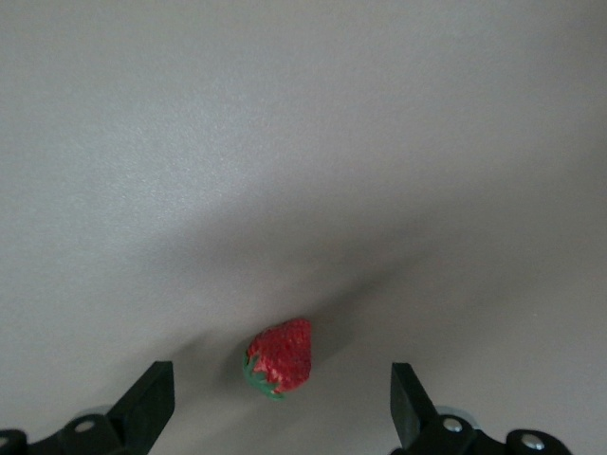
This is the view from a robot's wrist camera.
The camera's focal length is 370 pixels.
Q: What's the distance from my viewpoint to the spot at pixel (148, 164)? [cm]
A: Roughly 16.8 centimetres
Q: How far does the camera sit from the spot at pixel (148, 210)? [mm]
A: Roughly 170 millimetres
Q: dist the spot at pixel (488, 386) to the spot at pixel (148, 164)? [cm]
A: Roughly 21.3 centimetres
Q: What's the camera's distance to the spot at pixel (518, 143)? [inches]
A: Roughly 7.5 inches
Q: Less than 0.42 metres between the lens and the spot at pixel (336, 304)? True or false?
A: True
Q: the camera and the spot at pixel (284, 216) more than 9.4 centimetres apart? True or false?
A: True
